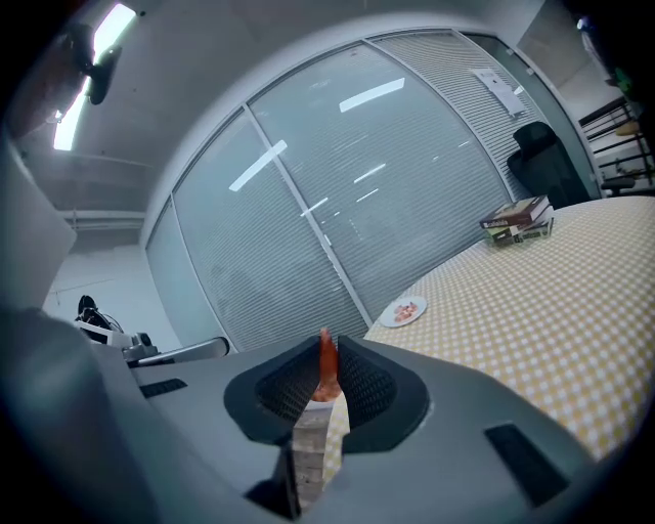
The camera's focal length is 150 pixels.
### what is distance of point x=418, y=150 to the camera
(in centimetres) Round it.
Approx. 64 cm

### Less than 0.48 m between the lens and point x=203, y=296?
Nope

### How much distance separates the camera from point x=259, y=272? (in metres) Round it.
Approx. 0.92 m

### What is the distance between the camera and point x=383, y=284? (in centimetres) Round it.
Approx. 77 cm

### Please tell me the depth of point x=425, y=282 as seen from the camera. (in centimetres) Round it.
Approx. 54 cm

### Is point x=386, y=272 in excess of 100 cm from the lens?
Nope

